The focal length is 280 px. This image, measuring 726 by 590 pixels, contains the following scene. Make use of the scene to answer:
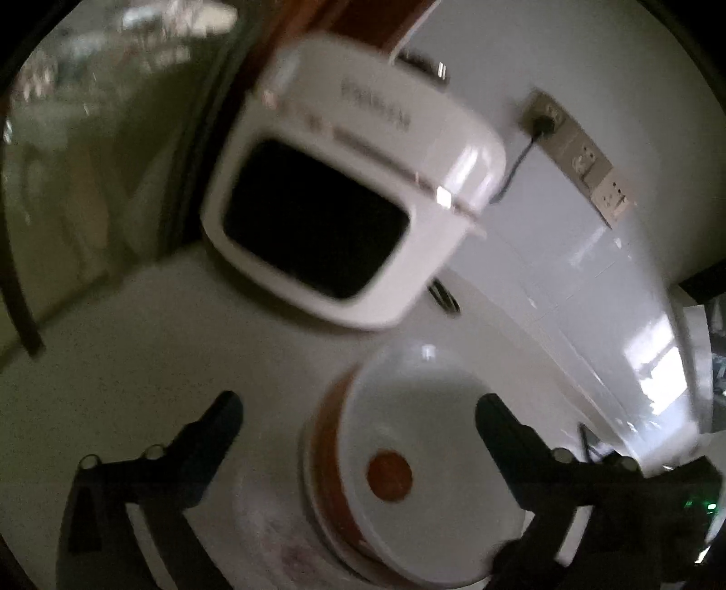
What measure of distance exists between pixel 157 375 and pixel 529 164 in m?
0.539

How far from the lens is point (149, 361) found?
0.468ft

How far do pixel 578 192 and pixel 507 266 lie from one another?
7.89 inches

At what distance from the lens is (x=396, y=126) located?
14.3 centimetres

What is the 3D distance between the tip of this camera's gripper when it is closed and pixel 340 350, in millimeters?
115

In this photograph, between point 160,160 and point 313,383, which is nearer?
point 313,383

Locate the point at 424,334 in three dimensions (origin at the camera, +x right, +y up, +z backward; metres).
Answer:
(0.081, -0.032, -0.336)

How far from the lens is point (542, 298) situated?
462mm

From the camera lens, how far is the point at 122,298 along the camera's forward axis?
0.509 ft

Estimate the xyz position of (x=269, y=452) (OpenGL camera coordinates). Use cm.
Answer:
(-5.4, -8.8, -14.9)

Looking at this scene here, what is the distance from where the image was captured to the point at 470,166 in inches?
6.34

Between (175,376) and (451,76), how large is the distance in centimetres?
52.2

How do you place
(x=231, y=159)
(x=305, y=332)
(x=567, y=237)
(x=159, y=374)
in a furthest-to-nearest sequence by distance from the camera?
1. (x=567, y=237)
2. (x=305, y=332)
3. (x=231, y=159)
4. (x=159, y=374)

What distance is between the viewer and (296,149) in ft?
0.518

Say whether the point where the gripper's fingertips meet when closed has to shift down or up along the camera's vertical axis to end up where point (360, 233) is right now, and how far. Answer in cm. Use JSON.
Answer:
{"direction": "up", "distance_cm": 8.4}

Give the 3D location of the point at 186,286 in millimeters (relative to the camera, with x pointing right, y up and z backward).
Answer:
(-142, 18, -199)

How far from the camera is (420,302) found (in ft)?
1.278

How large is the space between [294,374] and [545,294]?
1.591ft

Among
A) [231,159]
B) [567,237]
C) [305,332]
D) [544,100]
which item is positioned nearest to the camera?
[231,159]

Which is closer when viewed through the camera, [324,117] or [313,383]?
[324,117]

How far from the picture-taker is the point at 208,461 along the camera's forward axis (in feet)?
0.237

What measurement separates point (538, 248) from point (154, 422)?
0.559 m

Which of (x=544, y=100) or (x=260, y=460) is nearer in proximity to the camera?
(x=260, y=460)

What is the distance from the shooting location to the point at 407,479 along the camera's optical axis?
0.174 metres

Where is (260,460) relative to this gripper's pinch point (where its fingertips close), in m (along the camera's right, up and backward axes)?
(-0.058, -0.056, -0.012)

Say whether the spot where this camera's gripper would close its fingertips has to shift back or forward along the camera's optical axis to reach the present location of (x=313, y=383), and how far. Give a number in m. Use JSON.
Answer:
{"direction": "forward", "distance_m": 0.074}

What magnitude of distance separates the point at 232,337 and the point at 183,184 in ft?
1.023
